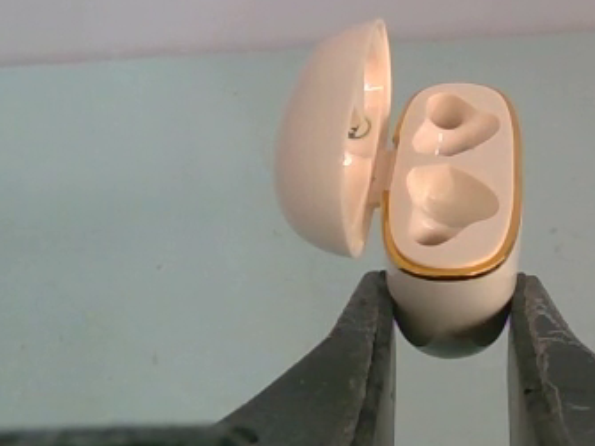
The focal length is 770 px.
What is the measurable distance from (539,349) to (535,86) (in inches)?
24.08

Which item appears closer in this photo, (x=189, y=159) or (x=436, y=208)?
(x=436, y=208)

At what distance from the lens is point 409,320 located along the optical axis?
128 mm

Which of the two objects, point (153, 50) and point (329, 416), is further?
point (153, 50)

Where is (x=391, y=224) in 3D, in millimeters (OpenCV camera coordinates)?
(15, 0, 122)

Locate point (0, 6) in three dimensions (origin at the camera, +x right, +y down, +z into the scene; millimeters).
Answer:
(-212, -160, 619)

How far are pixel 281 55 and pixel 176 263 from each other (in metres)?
0.24

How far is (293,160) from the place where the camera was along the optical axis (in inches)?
4.73

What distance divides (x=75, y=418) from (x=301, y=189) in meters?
0.35

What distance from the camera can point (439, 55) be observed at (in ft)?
2.26

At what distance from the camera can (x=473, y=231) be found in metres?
0.12

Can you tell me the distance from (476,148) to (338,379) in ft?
0.17

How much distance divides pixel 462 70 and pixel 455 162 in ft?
1.90

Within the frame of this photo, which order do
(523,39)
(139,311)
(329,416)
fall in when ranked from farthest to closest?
(523,39), (139,311), (329,416)

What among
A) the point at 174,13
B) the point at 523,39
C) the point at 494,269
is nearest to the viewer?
the point at 494,269

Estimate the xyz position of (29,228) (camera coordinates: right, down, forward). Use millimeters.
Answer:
(-162, 3, 527)

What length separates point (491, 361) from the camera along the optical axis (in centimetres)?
46.0

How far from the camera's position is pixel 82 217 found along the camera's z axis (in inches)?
21.05

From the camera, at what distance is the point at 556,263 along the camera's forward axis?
1.696 ft

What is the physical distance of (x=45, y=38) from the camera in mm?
645

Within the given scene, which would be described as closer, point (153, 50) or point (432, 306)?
point (432, 306)

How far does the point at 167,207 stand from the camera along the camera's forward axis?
1.784ft

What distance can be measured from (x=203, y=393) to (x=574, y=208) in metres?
0.30
